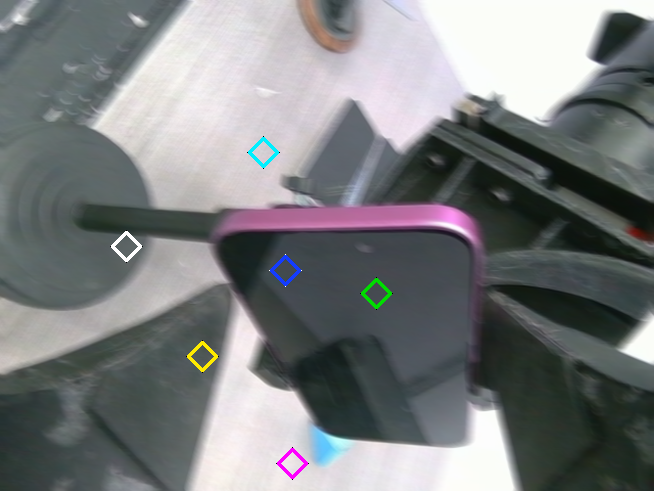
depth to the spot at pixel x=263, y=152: 45.5cm
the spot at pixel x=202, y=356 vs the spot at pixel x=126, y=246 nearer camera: the spot at pixel x=202, y=356
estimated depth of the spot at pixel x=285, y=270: 12.3cm
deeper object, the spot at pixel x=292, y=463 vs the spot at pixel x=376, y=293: the spot at pixel x=292, y=463
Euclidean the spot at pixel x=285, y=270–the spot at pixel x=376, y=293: 2.6cm
